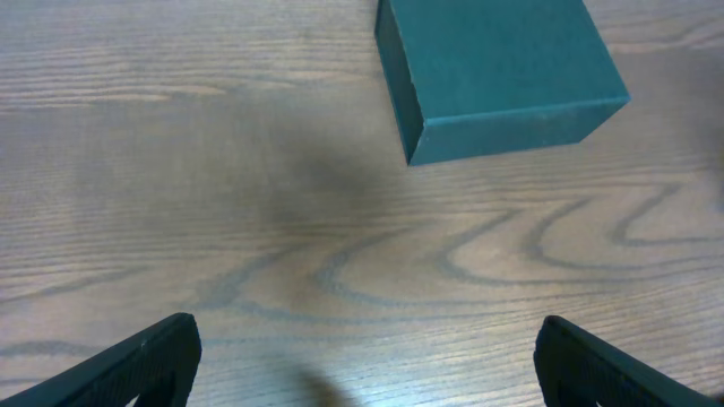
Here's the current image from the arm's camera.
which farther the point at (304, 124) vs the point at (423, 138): The point at (304, 124)
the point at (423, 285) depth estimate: 0.343 meters
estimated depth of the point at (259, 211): 0.356 meters
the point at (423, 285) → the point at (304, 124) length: 0.206 meters
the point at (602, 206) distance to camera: 0.387 meters
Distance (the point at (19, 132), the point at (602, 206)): 0.603 meters
